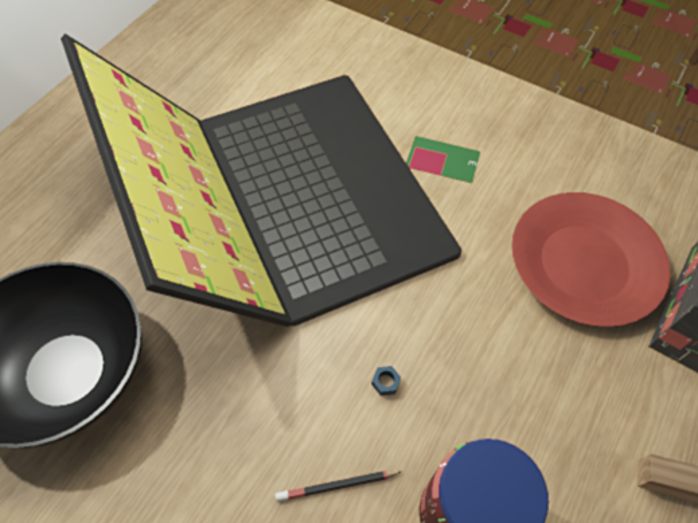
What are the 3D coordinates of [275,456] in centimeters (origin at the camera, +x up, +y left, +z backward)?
(-18.5, 7.0, -56.0)

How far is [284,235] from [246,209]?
0.059 metres

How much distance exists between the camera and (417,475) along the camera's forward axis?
0.552 m

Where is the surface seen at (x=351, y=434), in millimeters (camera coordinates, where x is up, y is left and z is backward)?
(-168, -2, -571)

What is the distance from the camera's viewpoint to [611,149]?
2.488 feet

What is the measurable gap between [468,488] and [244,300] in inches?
10.29

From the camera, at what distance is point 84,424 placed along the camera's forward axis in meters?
0.513

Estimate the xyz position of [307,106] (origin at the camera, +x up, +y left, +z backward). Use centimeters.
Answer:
(19.9, 5.4, -77.5)

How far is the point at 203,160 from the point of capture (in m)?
0.689

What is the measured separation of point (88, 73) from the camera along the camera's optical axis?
587 mm

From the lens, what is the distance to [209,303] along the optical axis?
514 mm

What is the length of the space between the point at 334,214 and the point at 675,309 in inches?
14.72

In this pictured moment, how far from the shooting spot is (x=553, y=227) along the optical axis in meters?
0.689

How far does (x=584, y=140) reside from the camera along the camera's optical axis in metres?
0.766

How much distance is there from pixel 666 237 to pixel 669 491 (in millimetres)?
296

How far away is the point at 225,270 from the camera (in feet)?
1.856
